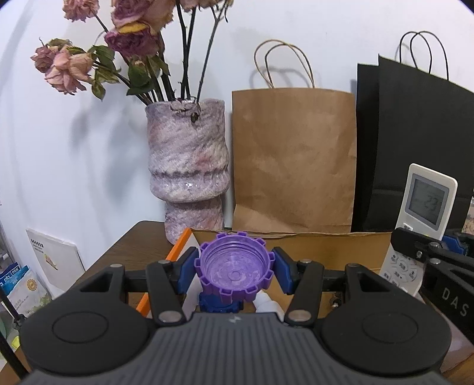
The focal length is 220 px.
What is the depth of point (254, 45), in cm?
32.7
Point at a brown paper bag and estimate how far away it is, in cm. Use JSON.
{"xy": [293, 160], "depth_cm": 32.8}
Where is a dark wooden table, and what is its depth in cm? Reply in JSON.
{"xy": [124, 252], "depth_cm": 34.8}
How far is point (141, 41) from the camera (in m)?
0.18
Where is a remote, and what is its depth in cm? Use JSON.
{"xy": [421, 219], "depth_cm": 12.2}
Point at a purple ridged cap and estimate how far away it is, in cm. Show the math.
Location: (234, 266)
Endpoints: (196, 271), (273, 263)
Span in pixels = √((273 - 196)² + (271 - 263)²) = 77 px
True span ≈ 4.8 cm
Depth = focal length · true span / span in pixels = 220 · 4.8 / 77 = 13.7 cm
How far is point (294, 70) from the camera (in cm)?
33.3
